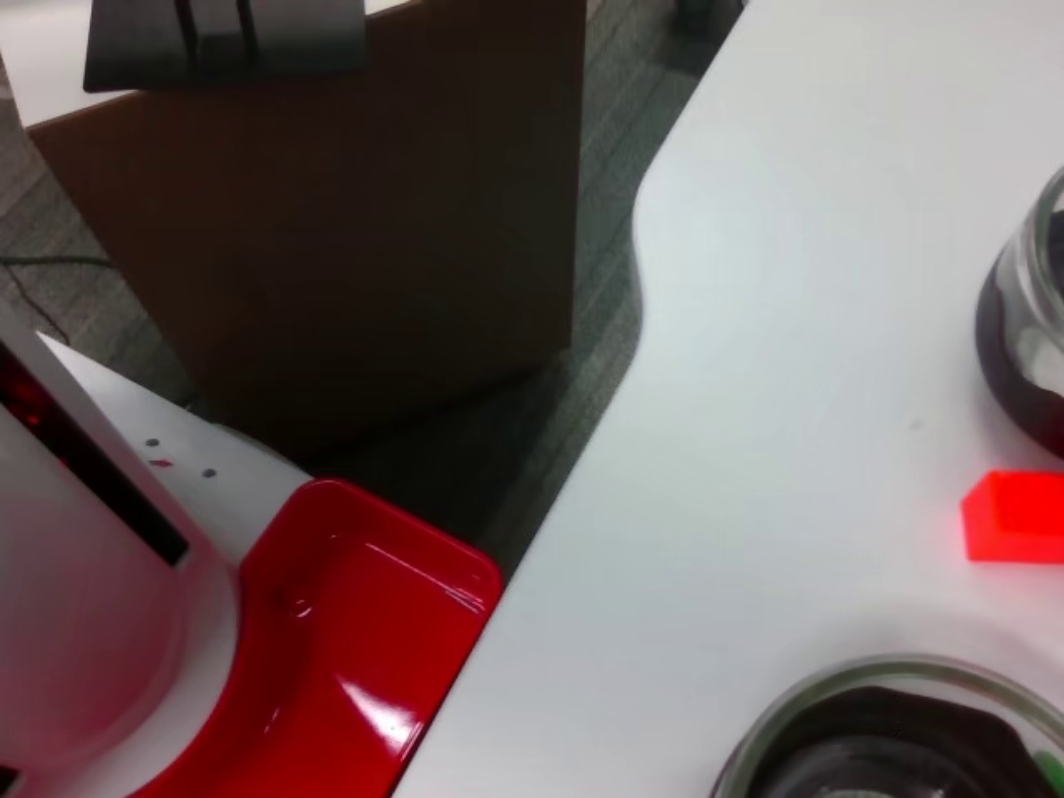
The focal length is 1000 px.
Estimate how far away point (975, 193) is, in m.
0.290
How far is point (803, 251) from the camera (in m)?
0.284
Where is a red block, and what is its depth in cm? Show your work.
Position in the image: (1014, 511)
Edges: (1012, 472), (1012, 561)
Size in pixels = 561 − 472 = 89 px
Physical size ≈ 2.2 cm
Depth = focal length × physical size / size in pixels = 1000 × 2.2 / 89 = 24.7 cm
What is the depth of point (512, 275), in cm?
91.6
